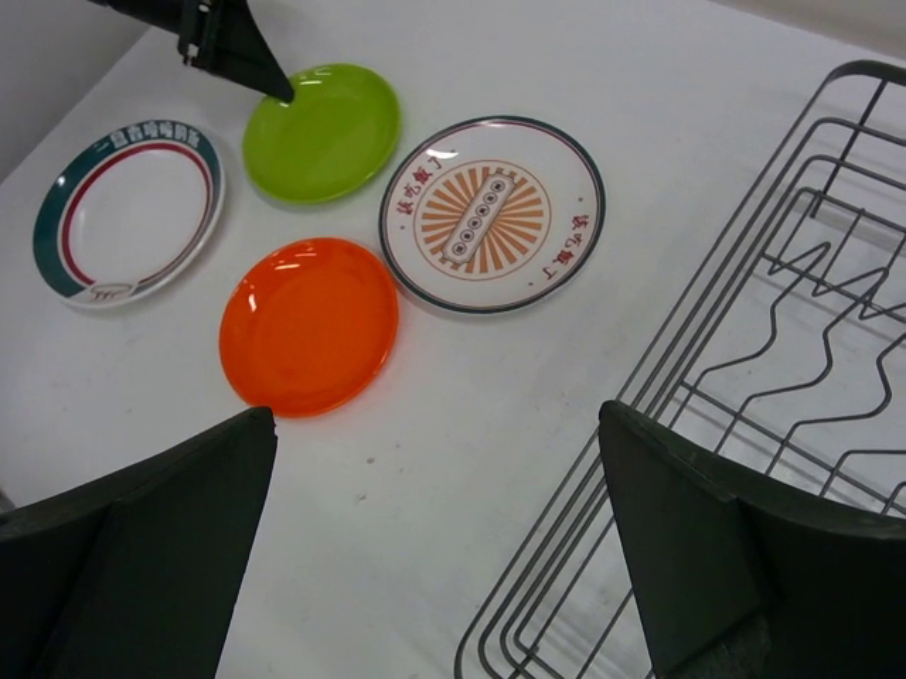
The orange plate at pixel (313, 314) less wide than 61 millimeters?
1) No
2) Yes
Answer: 1) No
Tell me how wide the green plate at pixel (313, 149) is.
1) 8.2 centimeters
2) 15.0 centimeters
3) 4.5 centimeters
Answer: 2) 15.0 centimeters
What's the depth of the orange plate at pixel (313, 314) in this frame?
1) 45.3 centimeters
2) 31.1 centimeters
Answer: 1) 45.3 centimeters
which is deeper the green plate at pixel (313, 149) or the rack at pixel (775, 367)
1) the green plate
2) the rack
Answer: 1) the green plate
